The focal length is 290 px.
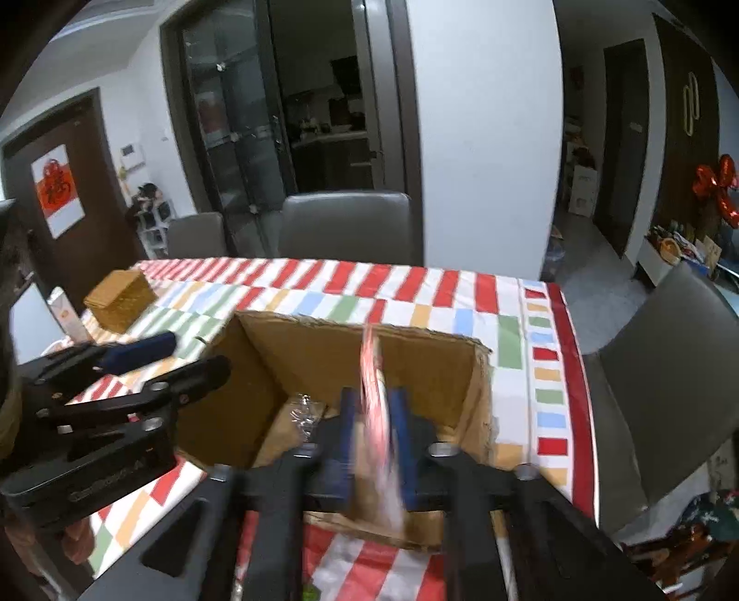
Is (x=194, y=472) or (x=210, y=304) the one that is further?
(x=210, y=304)

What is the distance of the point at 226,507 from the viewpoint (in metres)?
0.054

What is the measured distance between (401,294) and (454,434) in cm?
27.5

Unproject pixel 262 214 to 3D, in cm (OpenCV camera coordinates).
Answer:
(-71.8, -66.9, 166.1)

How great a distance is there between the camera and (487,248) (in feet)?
4.046

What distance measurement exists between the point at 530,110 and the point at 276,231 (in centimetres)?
159.3

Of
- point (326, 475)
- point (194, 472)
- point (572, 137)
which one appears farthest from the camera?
point (572, 137)

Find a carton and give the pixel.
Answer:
(69,315)

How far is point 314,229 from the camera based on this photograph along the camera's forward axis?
695 millimetres

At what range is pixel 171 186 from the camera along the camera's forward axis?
1.525 m

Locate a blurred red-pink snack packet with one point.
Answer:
(377, 416)

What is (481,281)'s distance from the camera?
1.633 ft

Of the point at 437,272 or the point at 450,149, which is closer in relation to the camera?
the point at 437,272

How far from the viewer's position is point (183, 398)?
10.0 cm

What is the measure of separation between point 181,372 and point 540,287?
0.544 m

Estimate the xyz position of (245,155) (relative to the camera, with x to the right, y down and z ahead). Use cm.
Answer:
(-77.2, -97.8, 138.2)

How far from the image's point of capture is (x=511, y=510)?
6.2 centimetres

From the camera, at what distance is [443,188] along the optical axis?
111.5 centimetres

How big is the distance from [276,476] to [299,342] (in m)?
0.191
